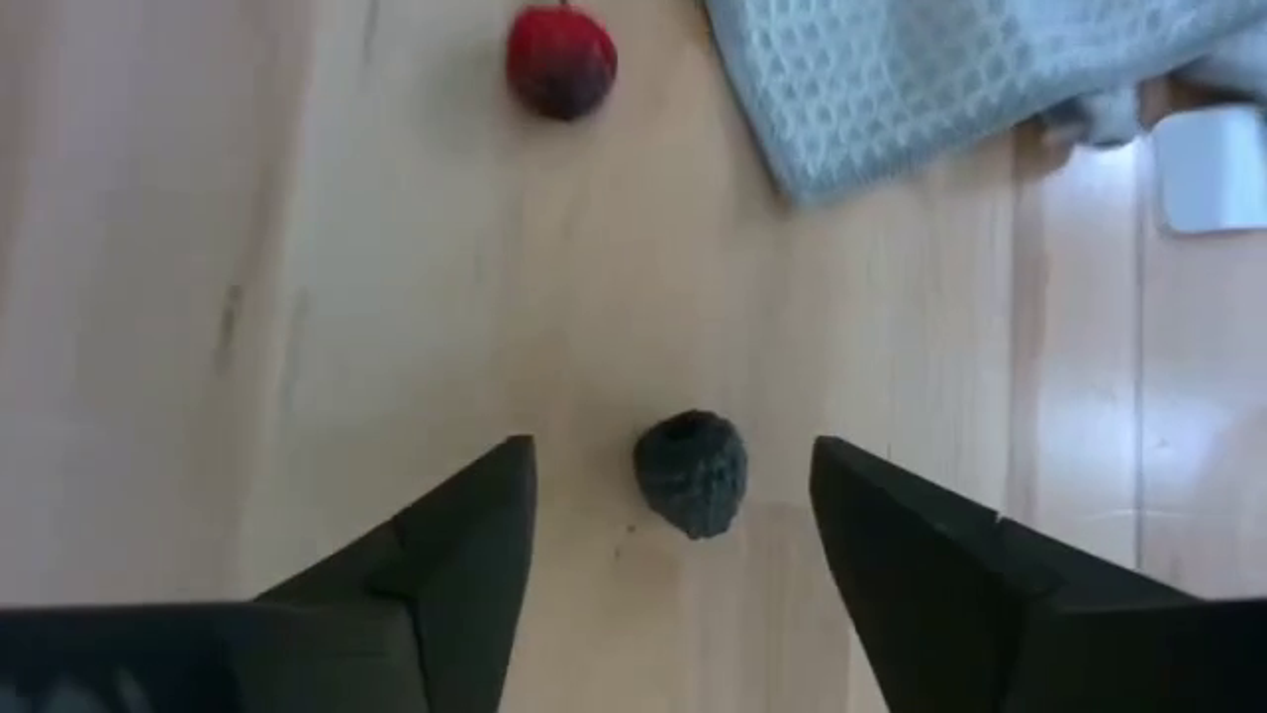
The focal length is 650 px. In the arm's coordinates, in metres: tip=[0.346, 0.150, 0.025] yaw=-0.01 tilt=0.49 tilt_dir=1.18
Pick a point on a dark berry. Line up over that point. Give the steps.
Dark berry: pixel (689, 472)
Going straight down, the gripper lands at: (650, 455)
Gap right in the picture ≈ 0.007 m
Gap up in the picture ≈ -0.003 m
Picture right, in the arm's axes = (cos(yaw), sin(yaw)) = (cos(-0.01), sin(-0.01)) = (1.000, -0.010)
Picture up, in the arm's axes = (-sin(yaw), cos(yaw)) = (0.010, 1.000)
Move = gap right × picture right + gap up × picture up = 0.007 × (1.000, -0.010) + (-0.003) × (0.010, 1.000) = (0.007, -0.003) m
New position = tip + move = (0.346, 0.150) + (0.007, -0.003) = (0.353, 0.147) m
Length of the move = √(0.007² + (-0.003)²) = 0.008 m
Lined up to begin with (within 0.02 m)? 0.008 < 0.02, so yes
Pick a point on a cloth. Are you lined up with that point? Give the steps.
Cloth: pixel (951, 80)
Going straight down, the gripper lands at: (650, 455)
Gap right in the picture ≈ 0.082 m
Gap up in the picture ≈ 0.097 m
Picture right, in the arm's axes = (cos(yaw), sin(yaw)) = (cos(-0.01), sin(-0.01)) = (1.000, -0.010)
Picture up, in the arm's axes = (-sin(yaw), cos(yaw)) = (0.010, 1.000)
Move = gap right × picture right + gap up × picture up = 0.082 × (1.000, -0.010) + 0.097 × (0.010, 1.000) = (0.083, 0.096) m
New position = tip + move = (0.346, 0.150) + (0.083, 0.096) = (0.429, 0.246) m
Length of the move = √(0.083² + 0.096²) = 0.127 m
Lined up (within 0.02 m)? 0.127 ≥ 0.02, so no
